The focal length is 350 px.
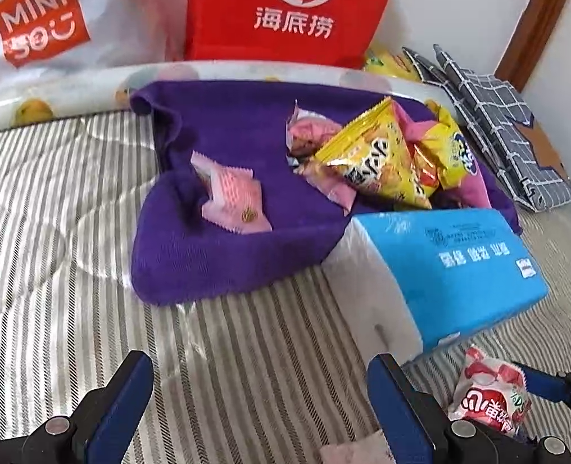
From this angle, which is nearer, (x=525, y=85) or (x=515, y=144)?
(x=515, y=144)

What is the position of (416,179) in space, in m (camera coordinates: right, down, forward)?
(0.096, -0.040, 0.240)

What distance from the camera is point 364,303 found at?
0.20m

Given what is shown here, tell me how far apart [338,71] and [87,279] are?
0.35 meters

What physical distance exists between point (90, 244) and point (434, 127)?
0.915ft

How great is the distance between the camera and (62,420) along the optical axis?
6.2 cm

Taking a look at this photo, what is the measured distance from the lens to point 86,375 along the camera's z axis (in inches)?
6.00

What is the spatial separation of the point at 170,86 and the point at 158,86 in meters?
0.01

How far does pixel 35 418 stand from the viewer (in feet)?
0.42

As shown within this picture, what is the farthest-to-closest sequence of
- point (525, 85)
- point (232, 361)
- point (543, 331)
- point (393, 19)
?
1. point (525, 85)
2. point (393, 19)
3. point (543, 331)
4. point (232, 361)

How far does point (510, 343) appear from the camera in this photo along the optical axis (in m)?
0.24

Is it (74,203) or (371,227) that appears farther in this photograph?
(74,203)

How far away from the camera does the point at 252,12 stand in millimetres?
340

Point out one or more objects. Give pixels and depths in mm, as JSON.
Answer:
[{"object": "purple cloth", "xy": [231, 244], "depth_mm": 188}, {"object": "yellow triangular pack", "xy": [372, 160], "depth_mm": 233}, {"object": "small pink wrapper", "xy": [234, 193], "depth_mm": 228}]

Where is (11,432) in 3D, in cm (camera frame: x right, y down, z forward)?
(-14.5, 10.3, 11.6)

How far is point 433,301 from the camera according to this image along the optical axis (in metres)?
0.17

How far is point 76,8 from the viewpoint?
0.754 ft

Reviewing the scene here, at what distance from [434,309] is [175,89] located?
0.947 ft
